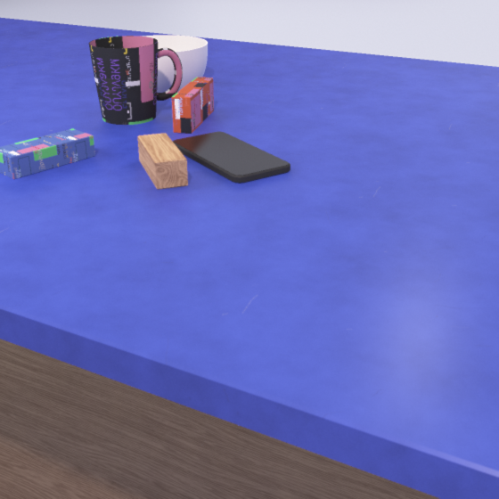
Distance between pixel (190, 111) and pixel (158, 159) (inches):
6.9
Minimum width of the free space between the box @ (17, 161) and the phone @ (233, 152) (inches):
3.3
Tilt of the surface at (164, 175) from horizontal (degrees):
90
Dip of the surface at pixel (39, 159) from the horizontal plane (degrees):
90
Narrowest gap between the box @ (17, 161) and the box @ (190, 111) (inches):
4.4
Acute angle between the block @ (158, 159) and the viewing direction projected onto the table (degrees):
18
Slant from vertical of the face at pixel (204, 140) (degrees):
90
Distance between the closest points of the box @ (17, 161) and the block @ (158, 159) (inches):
2.1
